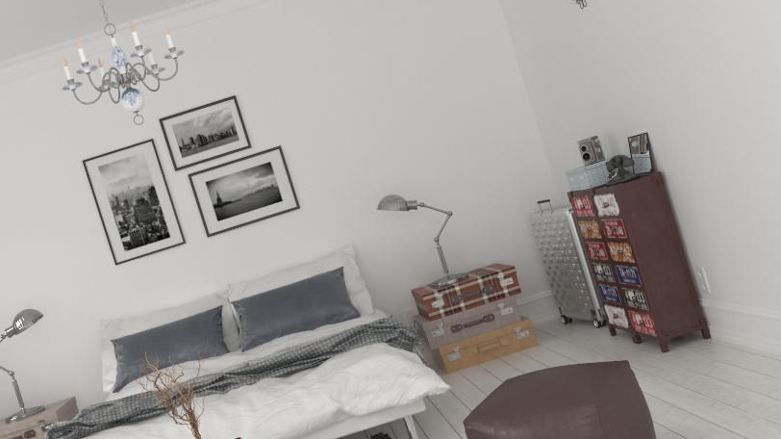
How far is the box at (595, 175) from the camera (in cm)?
510.2
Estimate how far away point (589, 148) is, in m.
5.024
